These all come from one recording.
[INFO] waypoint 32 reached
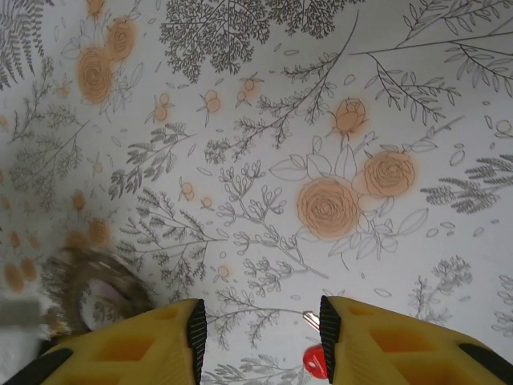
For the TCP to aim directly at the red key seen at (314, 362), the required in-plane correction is 0.039 metres right and 0.129 metres down.
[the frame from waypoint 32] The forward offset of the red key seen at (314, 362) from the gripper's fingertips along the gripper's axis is 0.077 metres.
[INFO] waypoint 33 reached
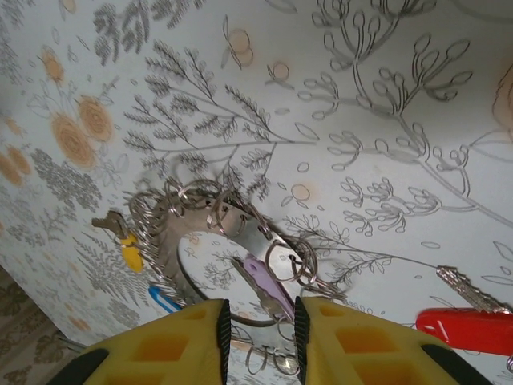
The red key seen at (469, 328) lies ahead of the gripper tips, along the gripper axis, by 0.029 metres.
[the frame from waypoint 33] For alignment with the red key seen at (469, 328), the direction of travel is right.
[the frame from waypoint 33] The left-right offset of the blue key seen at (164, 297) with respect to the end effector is 0.084 metres left.
